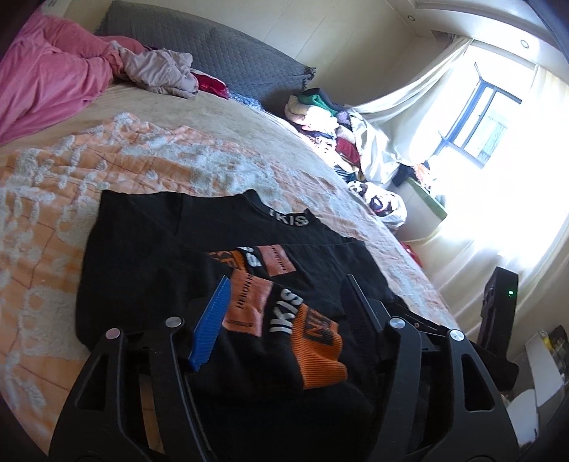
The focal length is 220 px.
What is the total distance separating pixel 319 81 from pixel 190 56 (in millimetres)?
1654

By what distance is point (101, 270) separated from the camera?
0.445 feet

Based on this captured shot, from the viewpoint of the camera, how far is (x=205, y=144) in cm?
48.1

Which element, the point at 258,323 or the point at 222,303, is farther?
the point at 258,323

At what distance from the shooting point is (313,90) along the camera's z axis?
1.683 meters

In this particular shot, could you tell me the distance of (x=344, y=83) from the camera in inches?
81.43

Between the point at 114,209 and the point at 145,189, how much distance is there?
3.04 inches

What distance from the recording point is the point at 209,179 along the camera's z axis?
1.183 feet

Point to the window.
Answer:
(479, 120)

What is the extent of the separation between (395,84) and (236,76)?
1.826m

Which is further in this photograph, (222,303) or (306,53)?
(306,53)

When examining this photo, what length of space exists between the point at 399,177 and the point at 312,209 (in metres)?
1.822

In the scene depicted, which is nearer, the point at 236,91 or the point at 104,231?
the point at 104,231

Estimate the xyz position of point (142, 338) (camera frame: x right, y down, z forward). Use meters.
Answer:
(-0.052, 0.041, 0.060)

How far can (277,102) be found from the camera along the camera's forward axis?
185.1cm

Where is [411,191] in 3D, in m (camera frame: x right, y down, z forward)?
(1.220, -0.339, 1.832)

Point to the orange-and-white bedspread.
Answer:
(71, 185)

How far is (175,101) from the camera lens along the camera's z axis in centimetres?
73.7

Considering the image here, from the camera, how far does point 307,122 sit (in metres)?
1.639
